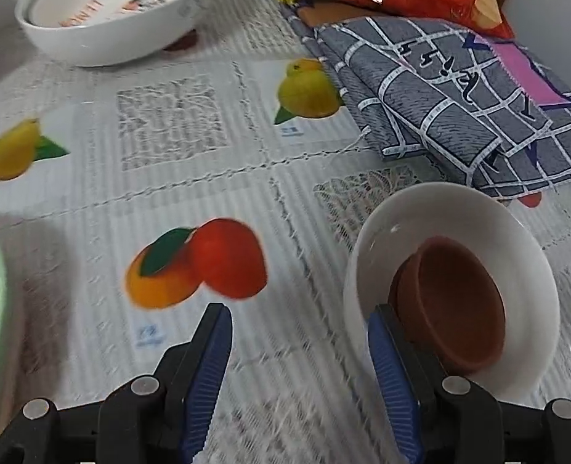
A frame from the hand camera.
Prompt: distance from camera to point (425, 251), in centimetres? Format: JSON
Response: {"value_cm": 17.3}

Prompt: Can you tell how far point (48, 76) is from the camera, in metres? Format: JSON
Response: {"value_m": 0.281}

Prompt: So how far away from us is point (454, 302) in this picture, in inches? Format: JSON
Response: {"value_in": 7.0}

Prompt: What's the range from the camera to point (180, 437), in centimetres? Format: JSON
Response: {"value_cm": 7.0}

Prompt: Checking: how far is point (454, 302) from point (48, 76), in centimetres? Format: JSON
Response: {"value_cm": 37.0}

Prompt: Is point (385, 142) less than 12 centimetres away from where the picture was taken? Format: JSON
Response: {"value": false}

